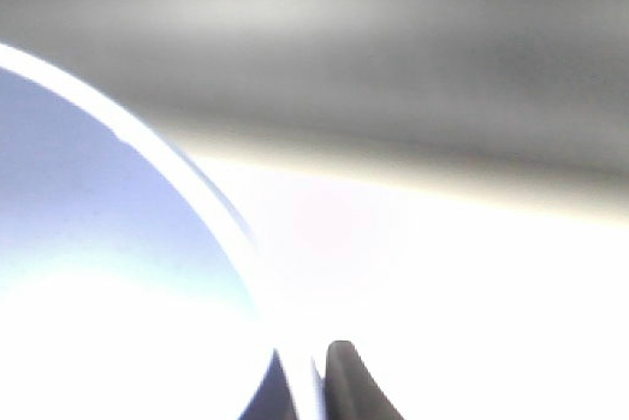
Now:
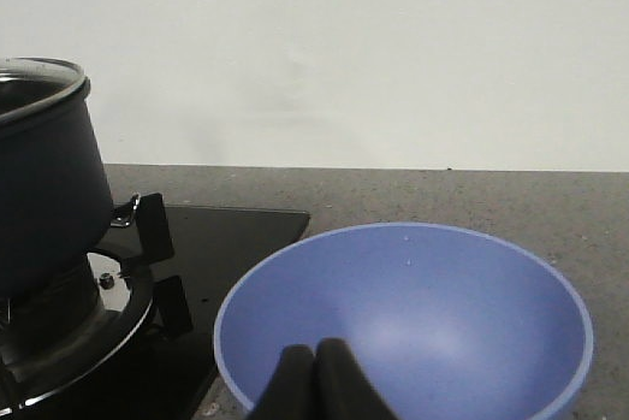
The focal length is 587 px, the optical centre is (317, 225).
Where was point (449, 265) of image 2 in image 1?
out of view
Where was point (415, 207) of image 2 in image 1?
out of view
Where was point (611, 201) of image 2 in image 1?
out of view
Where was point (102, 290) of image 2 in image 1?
out of view
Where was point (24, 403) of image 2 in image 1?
out of view
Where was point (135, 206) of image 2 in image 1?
out of view
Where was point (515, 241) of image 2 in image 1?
out of view
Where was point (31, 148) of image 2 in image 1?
out of view
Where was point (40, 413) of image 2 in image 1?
out of view
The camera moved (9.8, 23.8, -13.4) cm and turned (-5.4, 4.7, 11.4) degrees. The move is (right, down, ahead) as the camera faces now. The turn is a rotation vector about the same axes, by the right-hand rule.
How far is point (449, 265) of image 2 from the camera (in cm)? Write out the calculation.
In image 1: out of view, so can't triangulate
Depth ≈ 30.3 cm
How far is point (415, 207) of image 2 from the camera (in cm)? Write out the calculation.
In image 1: out of view, so can't triangulate
Depth ≈ 47.9 cm
